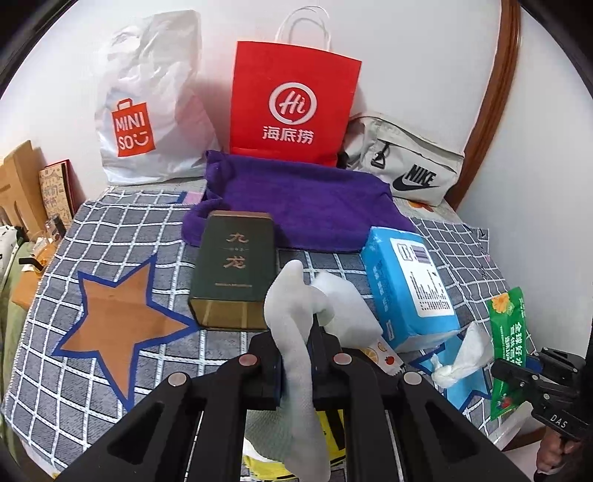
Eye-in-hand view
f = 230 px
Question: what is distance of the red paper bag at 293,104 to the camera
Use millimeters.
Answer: Its depth is about 347 mm.

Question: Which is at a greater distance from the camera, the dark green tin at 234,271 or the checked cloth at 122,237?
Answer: The checked cloth lies farther out.

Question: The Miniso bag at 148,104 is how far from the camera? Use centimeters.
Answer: It's 23.4 cm away.

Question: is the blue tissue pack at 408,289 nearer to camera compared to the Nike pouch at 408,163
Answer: yes

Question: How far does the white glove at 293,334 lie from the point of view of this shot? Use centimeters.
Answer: 8.1 cm or so.

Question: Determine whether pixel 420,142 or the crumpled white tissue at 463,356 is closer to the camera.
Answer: I'd say the crumpled white tissue at 463,356.

